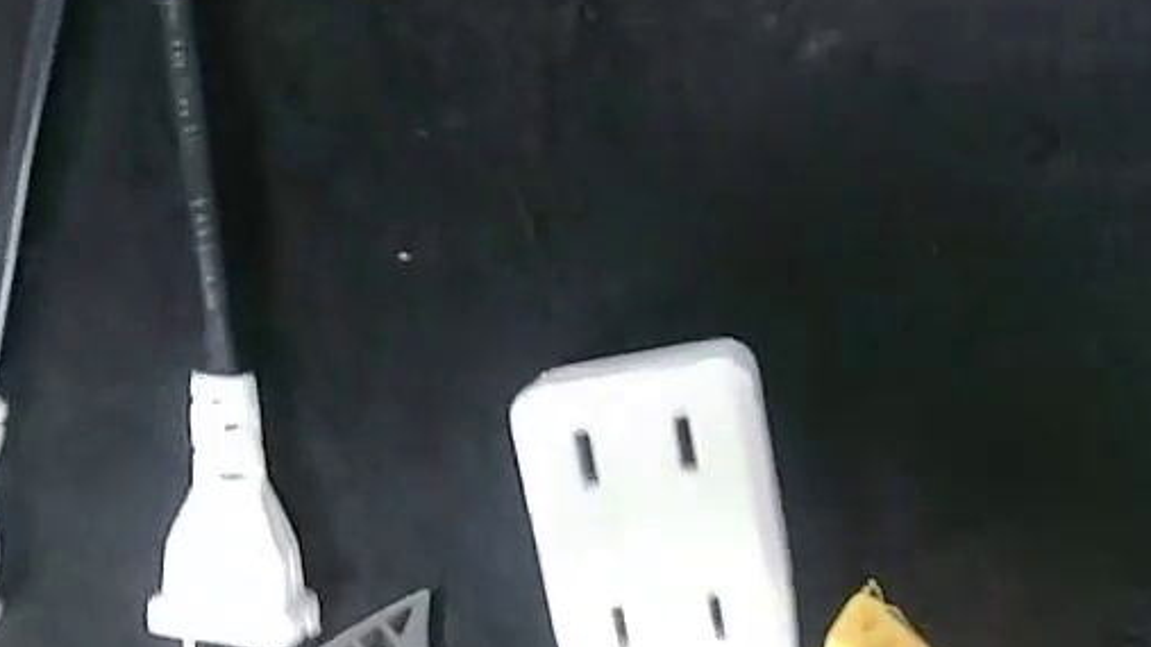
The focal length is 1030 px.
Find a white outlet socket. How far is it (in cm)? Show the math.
Pixel: (666, 543)
Endpoints: (544, 591), (786, 547)
Size in pixels = √((786 - 544)² + (591 - 547)²) = 246 px
Actual size ≈ 3.2 cm
Depth = focal length · actual size / size in pixels = 1030 · 3.2 / 246 = 13.4 cm
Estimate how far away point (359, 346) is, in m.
0.159
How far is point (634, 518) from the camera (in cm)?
13.3
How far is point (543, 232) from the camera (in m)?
0.148
